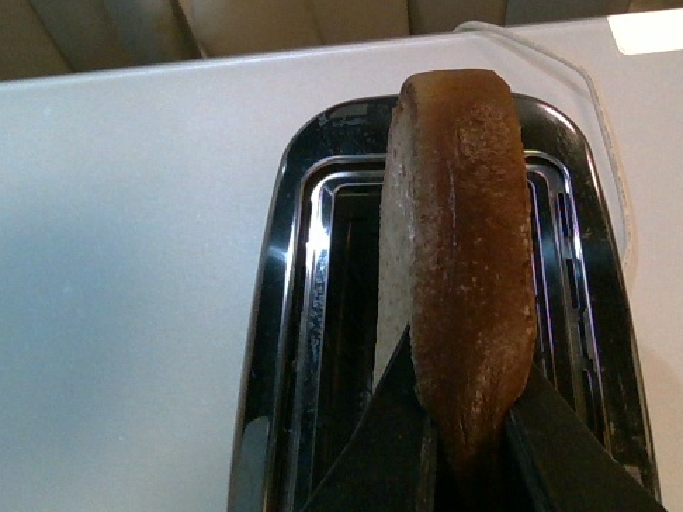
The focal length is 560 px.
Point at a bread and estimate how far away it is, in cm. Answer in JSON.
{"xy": [456, 255], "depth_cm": 7.8}
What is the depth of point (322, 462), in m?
0.20
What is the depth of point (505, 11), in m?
0.71
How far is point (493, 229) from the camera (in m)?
0.08
